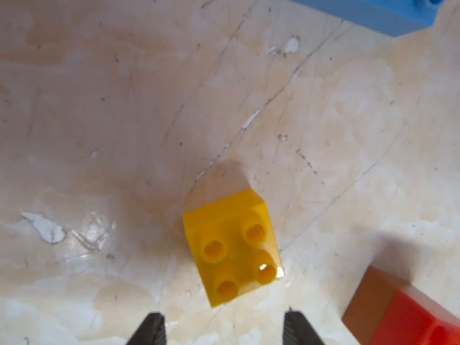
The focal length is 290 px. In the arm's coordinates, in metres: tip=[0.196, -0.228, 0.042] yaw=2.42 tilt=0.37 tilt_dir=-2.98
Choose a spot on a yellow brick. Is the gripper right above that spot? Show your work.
Yellow brick: pixel (228, 230)
Spot straight below the gripper: (216, 306)
Error right in the image ≈ 0.006 m
Error up in the image ≈ 0.027 m
Image right, in the arm's axes = (cos(yaw), sin(yaw)) = (cos(2.42), sin(2.42)) = (-0.751, 0.661)
Image up, in the arm's axes = (-sin(yaw), cos(yaw)) = (-0.661, -0.751)
Move = error right * image right + error up * image up = 0.006 * (-0.751, 0.661) + 0.027 * (-0.661, -0.751) = (-0.022, -0.016) m
Target = tip + move = (0.196, -0.228) + (-0.022, -0.016) = (0.174, -0.244) m
Distance to move = sqrt((-0.022)^2 + (-0.016)^2) = 0.027 m
Lined up (within 0.02 m)? 0.027 >= 0.02, so no
